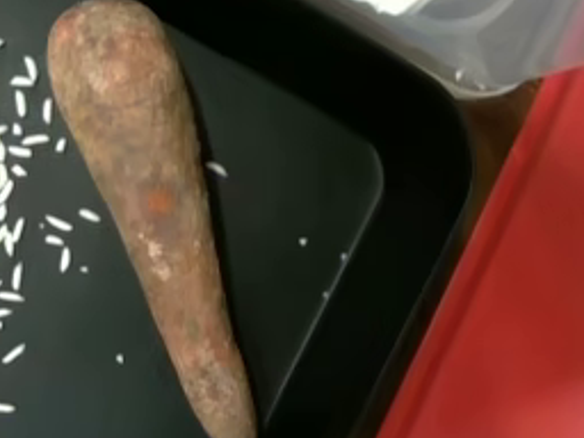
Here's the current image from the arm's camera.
Seen from the camera, of the spot at (135, 423) and the spot at (560, 188) the further one is the spot at (560, 188).
Along the camera's viewing axis, the spot at (33, 325) is 0.20 metres out.
Going straight from the spot at (33, 325) to the spot at (560, 188) covers 0.17 metres.
